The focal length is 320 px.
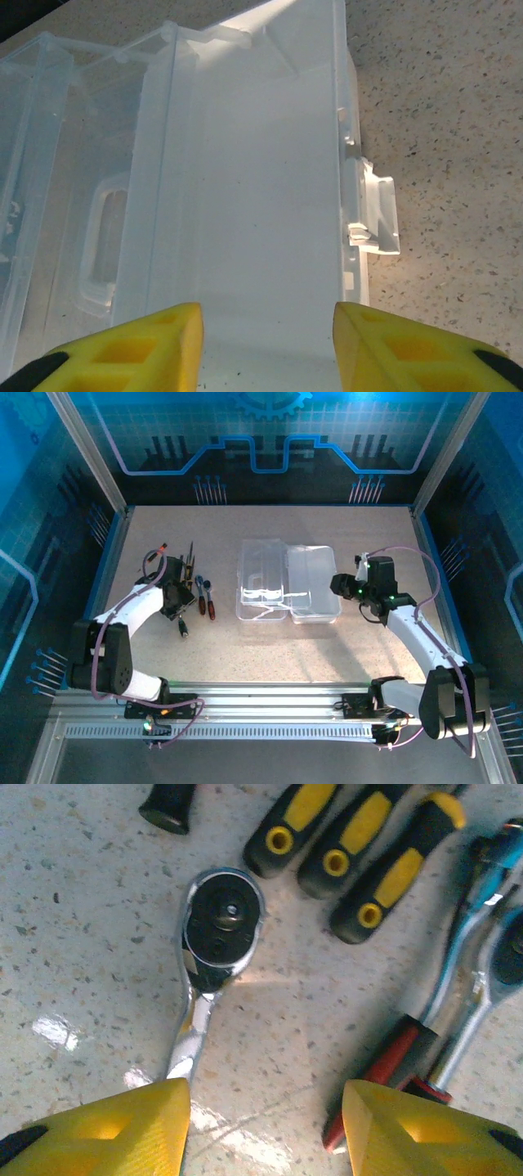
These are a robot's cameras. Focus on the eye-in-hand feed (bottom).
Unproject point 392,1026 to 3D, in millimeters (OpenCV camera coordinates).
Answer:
(57, 20, 138)

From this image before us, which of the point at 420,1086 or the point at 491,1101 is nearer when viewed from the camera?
the point at 420,1086

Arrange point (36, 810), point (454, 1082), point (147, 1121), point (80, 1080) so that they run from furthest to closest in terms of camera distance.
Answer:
point (454, 1082), point (80, 1080), point (36, 810), point (147, 1121)

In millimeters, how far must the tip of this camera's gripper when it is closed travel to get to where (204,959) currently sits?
46

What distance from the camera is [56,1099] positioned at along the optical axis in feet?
0.39

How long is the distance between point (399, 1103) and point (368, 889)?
0.07 metres

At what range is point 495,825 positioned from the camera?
127 mm

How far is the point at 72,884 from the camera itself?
0.342 feet

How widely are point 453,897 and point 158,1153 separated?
13.9 cm

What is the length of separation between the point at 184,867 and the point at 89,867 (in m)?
0.03

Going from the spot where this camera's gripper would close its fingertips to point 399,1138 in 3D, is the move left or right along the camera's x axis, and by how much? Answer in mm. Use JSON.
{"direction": "right", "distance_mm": 25}

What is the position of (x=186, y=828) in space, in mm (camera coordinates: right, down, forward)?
(-23, -48, 99)

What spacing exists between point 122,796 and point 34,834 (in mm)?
30

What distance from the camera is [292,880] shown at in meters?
0.12

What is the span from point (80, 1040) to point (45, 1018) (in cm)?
1.4

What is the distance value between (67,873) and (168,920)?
0.04 m

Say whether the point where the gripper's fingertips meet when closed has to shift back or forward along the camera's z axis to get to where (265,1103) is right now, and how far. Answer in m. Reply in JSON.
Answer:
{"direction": "forward", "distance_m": 0.042}

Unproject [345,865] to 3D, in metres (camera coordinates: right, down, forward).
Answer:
(0.028, -0.037, 0.104)

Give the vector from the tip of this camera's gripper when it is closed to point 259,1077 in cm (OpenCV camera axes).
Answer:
(-0.2, 0.6, 3.9)

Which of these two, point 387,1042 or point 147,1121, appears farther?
point 387,1042

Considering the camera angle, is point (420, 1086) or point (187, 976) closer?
point (187, 976)

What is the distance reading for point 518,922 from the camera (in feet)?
0.40

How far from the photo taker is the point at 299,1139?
14.2 cm

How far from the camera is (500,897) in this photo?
11.4cm

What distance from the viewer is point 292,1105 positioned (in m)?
0.14

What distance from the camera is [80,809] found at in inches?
3.94

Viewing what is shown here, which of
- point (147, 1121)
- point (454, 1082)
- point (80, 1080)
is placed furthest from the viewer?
point (454, 1082)
